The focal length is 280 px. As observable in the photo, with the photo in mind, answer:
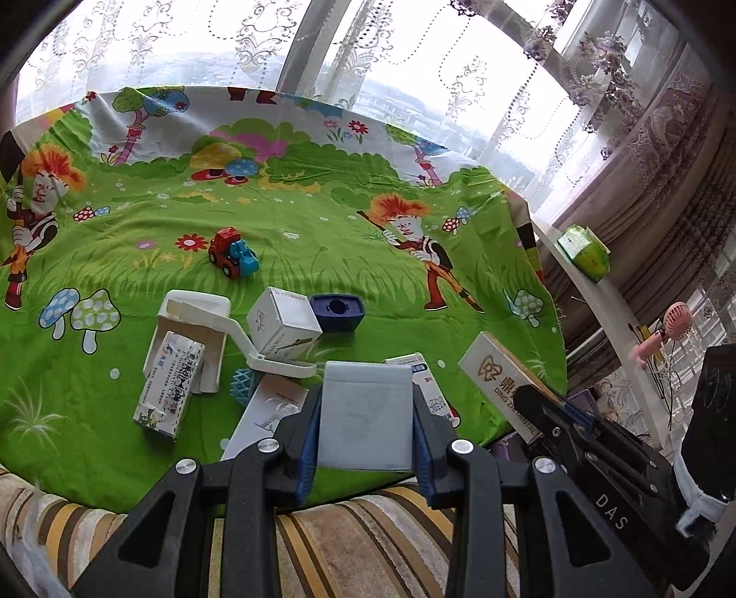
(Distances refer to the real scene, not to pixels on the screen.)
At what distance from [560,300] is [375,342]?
1192mm

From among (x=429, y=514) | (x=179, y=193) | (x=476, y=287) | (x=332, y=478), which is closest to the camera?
(x=429, y=514)

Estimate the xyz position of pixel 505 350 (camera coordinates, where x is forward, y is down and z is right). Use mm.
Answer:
(173, 22, 96)

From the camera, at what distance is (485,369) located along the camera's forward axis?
0.575 ft

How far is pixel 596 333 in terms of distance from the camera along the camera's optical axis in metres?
0.66

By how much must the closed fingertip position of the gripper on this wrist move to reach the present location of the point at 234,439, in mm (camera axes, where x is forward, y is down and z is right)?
(17, 38, -78)

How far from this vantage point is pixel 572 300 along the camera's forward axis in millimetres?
1029

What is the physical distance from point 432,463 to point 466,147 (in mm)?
761

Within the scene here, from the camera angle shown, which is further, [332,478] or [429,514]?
[332,478]

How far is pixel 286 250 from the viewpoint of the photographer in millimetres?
321

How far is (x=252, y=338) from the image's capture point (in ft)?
0.69

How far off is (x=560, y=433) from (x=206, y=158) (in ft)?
1.80

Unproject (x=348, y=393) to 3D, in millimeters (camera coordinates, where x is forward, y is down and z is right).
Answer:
(101, 28, -5)

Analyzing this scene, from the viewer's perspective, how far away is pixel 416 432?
91 millimetres

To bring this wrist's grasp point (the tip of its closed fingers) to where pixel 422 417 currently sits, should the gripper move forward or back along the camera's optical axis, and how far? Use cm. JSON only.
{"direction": "back", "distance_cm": 3.7}

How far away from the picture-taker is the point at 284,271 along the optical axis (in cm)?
29.6

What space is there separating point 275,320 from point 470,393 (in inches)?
8.58

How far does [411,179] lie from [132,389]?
0.56 metres

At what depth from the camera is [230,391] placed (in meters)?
0.18

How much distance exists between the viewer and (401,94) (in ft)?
1.60

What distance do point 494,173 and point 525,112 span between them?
219 millimetres

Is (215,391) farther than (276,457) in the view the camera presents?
Yes

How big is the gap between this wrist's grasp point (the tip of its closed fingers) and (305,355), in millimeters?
124

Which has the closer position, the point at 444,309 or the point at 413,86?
the point at 444,309

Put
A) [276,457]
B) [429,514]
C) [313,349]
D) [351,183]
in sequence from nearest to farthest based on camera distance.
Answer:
[276,457], [429,514], [313,349], [351,183]

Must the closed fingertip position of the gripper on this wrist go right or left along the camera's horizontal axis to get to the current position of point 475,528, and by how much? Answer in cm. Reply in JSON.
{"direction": "right", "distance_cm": 2.5}

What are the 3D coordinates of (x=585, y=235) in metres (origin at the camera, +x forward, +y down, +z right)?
(0.501, -0.198, 0.531)
